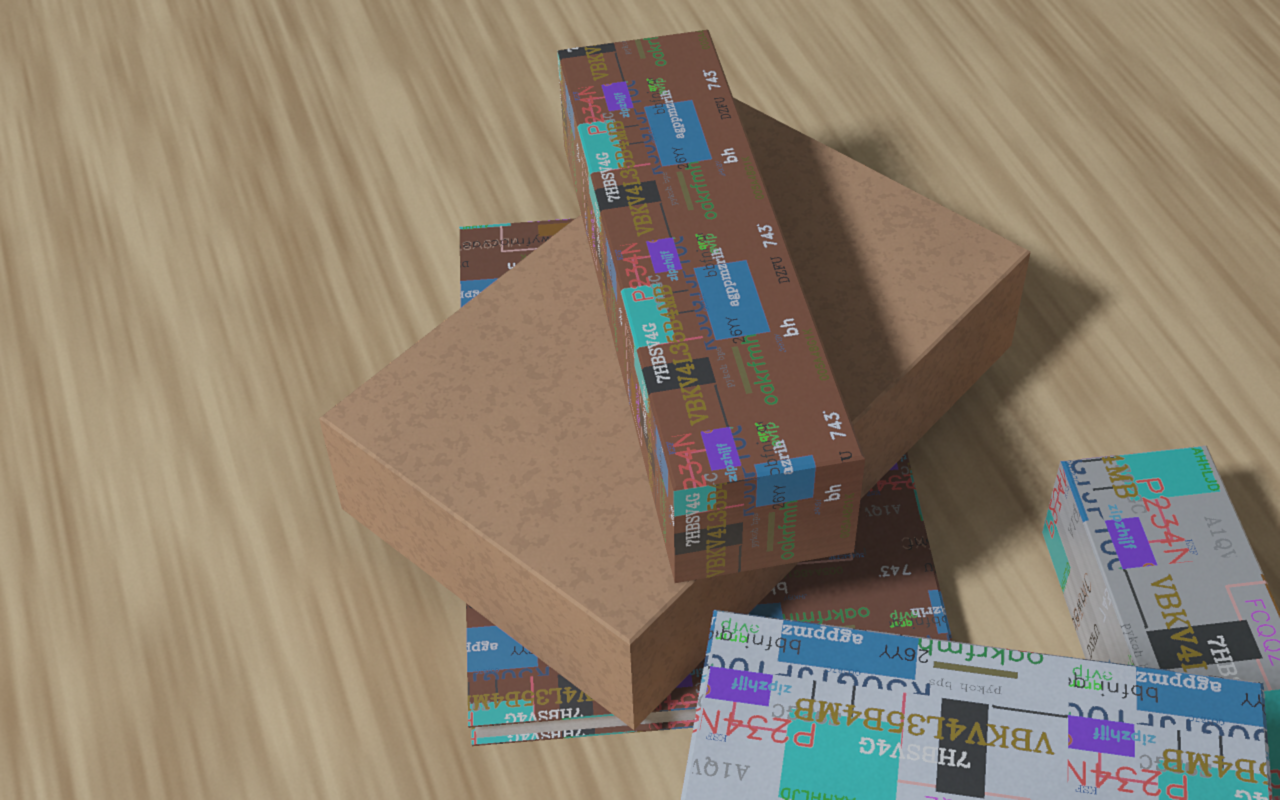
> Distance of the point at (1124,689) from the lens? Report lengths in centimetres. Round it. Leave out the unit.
30
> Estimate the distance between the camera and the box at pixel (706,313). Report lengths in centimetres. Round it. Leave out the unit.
45
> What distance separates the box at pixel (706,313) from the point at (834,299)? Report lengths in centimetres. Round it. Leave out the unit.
7
